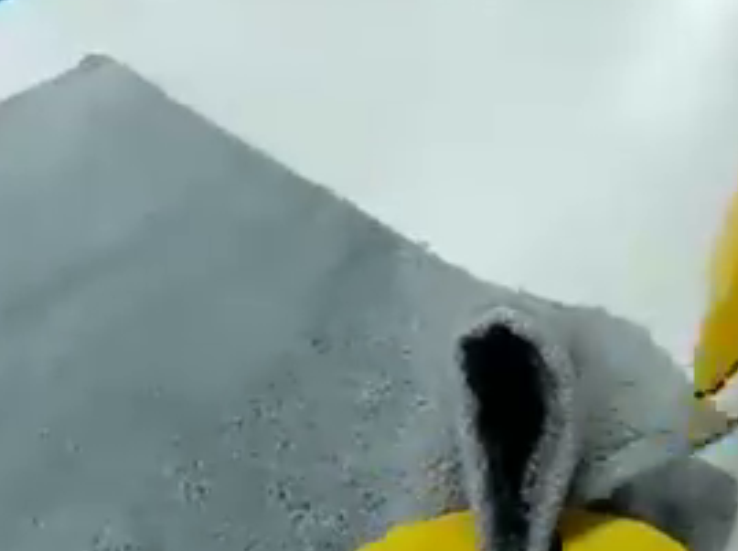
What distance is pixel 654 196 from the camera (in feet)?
0.765

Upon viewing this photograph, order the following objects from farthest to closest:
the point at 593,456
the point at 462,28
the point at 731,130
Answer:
the point at 462,28
the point at 731,130
the point at 593,456

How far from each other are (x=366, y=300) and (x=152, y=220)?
0.089 m

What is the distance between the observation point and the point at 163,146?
0.799 feet

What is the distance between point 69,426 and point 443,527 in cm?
10.8

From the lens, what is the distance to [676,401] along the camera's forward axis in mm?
125

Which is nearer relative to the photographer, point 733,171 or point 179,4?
point 733,171

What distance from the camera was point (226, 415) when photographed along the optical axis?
0.149 meters

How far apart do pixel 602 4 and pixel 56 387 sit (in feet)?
1.657

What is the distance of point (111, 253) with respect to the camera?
0.633ft

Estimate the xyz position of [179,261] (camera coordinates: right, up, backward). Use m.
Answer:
(-0.065, 0.004, -0.192)

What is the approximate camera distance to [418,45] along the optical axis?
0.339 meters

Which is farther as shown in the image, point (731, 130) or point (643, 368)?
point (731, 130)

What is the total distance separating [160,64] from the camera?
0.311 m

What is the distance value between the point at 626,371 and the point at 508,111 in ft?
0.604

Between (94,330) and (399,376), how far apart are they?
96mm

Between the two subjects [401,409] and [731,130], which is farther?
[731,130]

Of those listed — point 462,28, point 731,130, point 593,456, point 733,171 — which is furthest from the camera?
point 462,28

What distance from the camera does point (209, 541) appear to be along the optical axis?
0.406 feet

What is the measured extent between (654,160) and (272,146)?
0.181m

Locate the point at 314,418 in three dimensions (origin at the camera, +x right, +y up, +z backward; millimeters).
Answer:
(-16, -37, -150)

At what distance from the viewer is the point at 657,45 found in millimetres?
387

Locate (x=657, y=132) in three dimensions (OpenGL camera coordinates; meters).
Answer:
(0.151, 0.077, -0.276)
